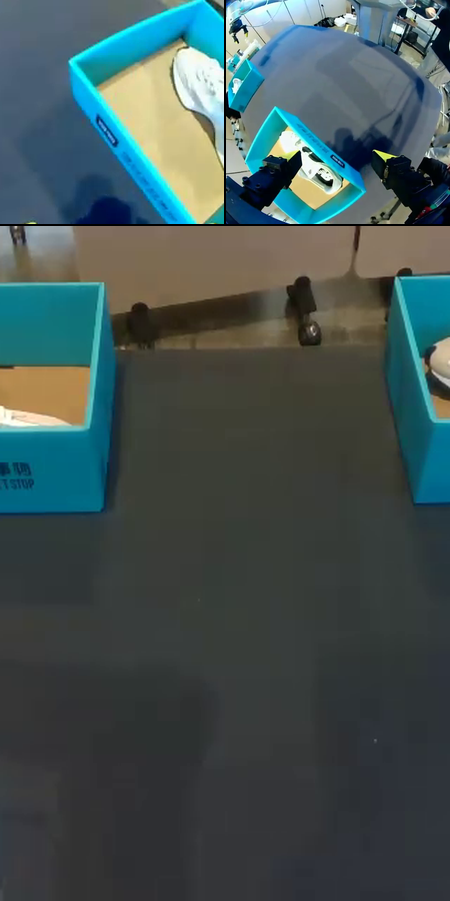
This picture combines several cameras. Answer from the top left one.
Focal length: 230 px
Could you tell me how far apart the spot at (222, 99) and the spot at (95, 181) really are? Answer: ~27.4 cm.
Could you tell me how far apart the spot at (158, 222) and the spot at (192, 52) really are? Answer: ~34.2 cm.
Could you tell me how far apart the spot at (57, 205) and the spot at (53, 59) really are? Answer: ~30.0 cm.
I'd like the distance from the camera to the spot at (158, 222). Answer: ~39.9 cm.
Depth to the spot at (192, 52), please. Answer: ~43.9 cm.
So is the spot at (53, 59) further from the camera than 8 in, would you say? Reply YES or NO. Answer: YES.
